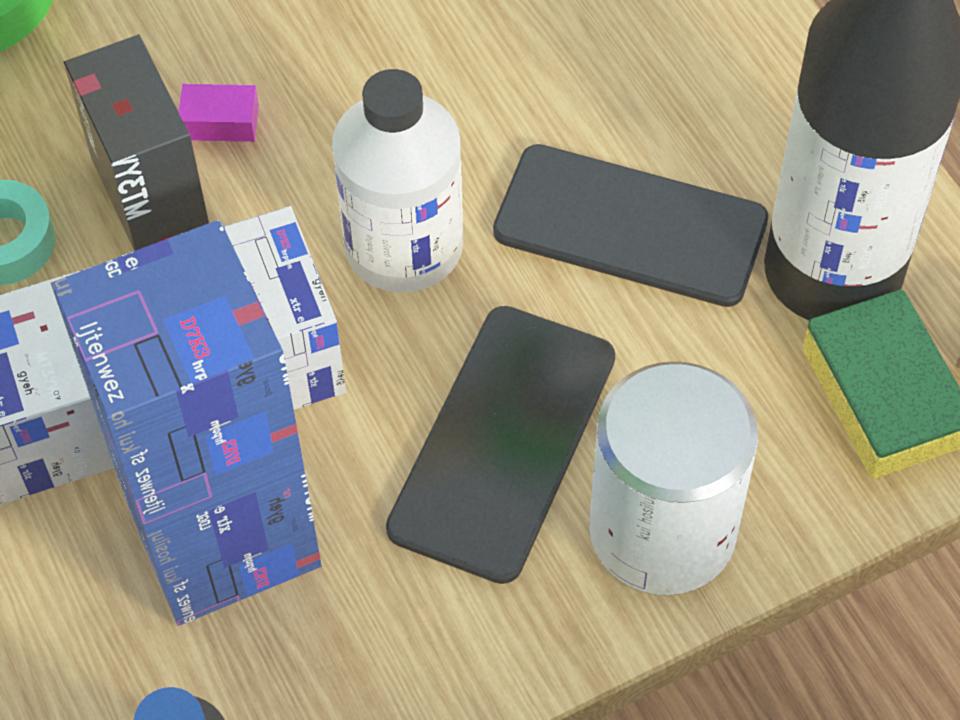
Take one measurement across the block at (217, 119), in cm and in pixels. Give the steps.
Physical span ≈ 3.2 cm
Opposite edges: (217, 140), (219, 84)
Span in the image = sqrt((219 - 217)^2 + (140 - 84)^2) = 56 px
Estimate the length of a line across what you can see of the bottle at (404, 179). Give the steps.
Physical span ≈ 6.3 cm
Opposite edges: (337, 184), (460, 176)
Span in the image = sqrt((460 - 337)^2 + (184 - 176)^2) = 123 px
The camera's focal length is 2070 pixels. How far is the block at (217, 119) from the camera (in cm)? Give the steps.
Depth = focal length * physical span / span in the image = 2070 * 3.2 / 56 = 118.3 cm
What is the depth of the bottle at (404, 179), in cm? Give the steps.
Depth = focal length * physical span / span in the image = 2070 * 6.3 / 123 = 106.0 cm
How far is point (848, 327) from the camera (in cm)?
107.1
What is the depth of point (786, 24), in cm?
121.2
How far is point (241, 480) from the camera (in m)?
0.93
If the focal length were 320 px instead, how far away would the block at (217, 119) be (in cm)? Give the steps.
Depth = focal length * physical span / span in the image = 320 * 3.2 / 56 = 18.3 cm
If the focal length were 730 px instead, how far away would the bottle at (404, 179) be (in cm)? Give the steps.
Depth = focal length * physical span / span in the image = 730 * 6.3 / 123 = 37.4 cm
